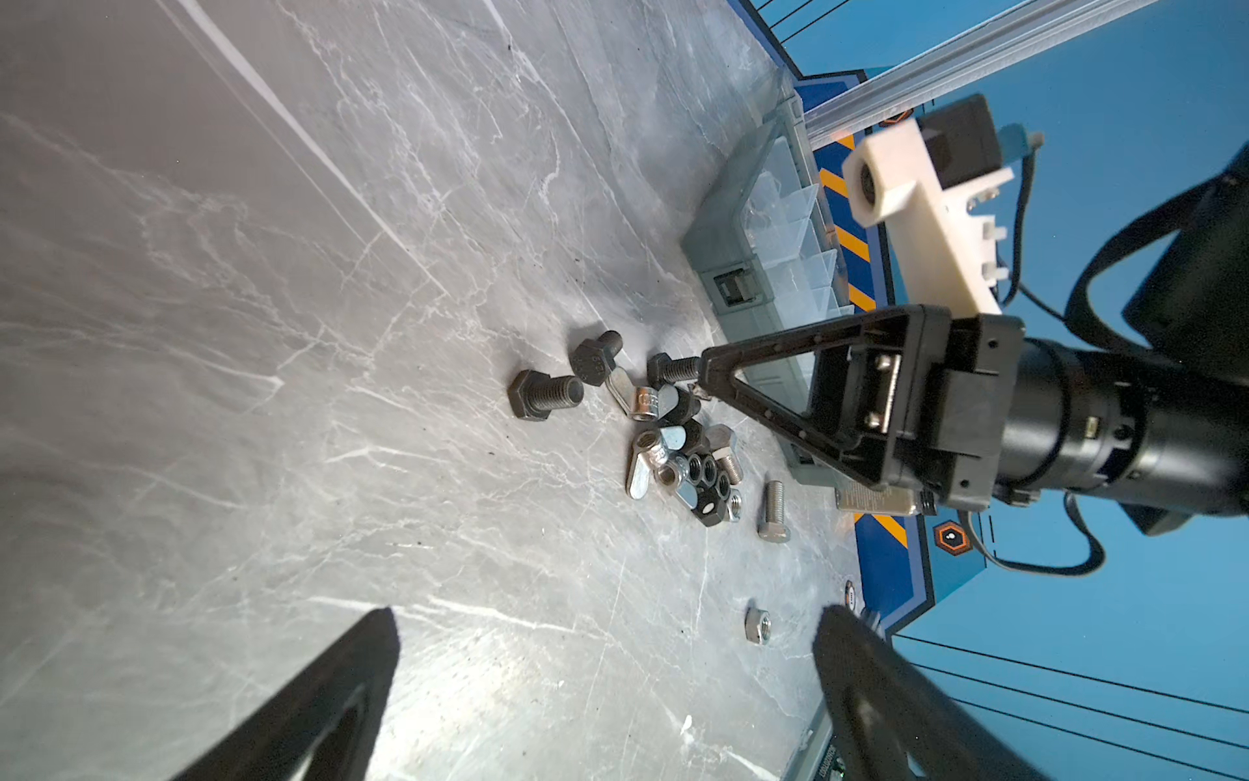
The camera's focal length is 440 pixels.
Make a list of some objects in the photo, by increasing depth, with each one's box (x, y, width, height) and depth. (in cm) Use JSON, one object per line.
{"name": "black hex bolt", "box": [508, 369, 76, 51], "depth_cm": 20.2}
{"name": "black hex bolt", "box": [570, 330, 53, 57], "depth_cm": 23.0}
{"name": "black metal nut", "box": [691, 486, 38, 41], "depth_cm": 31.3}
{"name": "silver metal nut", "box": [745, 607, 25, 38], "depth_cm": 36.1}

